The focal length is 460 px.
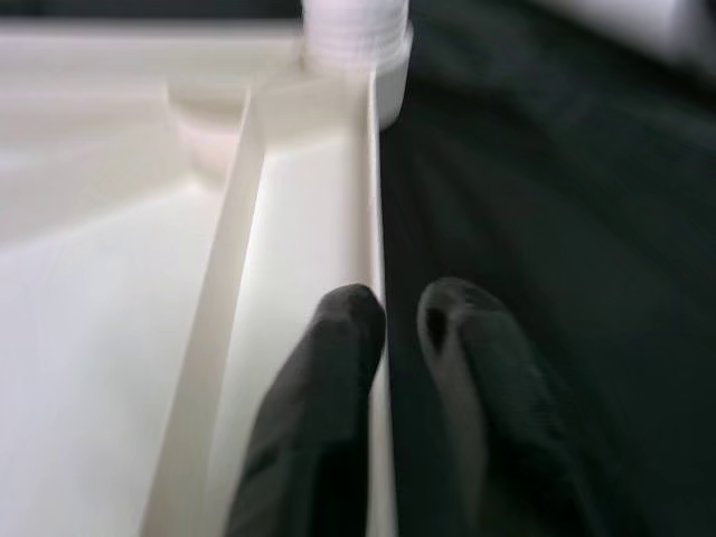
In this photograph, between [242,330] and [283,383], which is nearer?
[283,383]

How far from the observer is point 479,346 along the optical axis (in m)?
0.070

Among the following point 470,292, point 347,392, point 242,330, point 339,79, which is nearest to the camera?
point 347,392

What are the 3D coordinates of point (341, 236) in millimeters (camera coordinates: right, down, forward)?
(-9, -13, 207)

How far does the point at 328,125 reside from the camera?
0.251 metres

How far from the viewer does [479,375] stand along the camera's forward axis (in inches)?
2.60

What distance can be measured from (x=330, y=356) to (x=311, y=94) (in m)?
0.202

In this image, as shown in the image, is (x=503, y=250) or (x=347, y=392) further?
(x=503, y=250)

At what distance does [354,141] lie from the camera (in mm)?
253

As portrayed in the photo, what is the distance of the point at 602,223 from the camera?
0.222m

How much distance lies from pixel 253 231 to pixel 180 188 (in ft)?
0.171

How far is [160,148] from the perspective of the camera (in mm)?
231

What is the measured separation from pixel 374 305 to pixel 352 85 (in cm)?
18.4

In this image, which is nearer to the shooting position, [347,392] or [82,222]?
[347,392]

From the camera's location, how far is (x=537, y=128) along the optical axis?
27.3cm

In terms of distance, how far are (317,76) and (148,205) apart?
10.8cm

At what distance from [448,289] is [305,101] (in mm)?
181

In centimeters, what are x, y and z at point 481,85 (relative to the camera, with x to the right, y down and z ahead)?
(7.8, -11.9, 30.1)

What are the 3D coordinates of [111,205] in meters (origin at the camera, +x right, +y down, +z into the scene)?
(-0.121, -0.029, 0.220)

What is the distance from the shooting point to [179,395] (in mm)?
124

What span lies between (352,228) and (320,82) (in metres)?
0.086

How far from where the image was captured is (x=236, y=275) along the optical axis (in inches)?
7.31

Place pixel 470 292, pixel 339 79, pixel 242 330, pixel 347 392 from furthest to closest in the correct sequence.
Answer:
1. pixel 339 79
2. pixel 242 330
3. pixel 470 292
4. pixel 347 392
